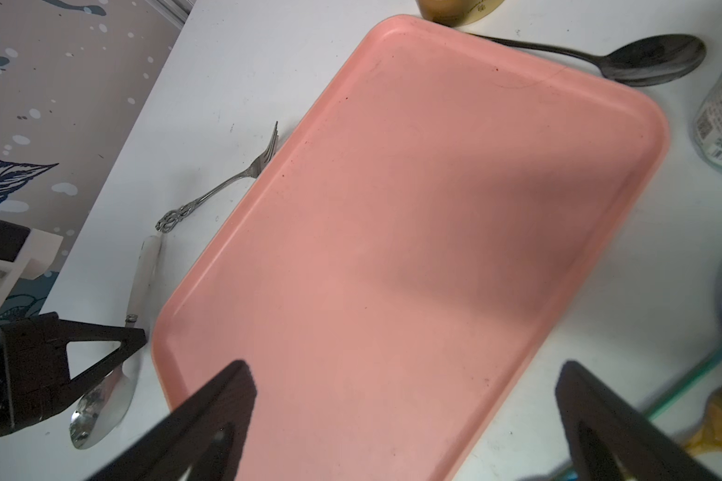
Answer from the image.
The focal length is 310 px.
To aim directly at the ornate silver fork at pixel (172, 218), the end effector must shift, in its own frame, down.
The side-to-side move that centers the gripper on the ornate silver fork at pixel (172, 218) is 27.2 cm to the left.
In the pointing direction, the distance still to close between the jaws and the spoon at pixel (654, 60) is 16.4 cm.
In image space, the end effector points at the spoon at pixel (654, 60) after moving up.
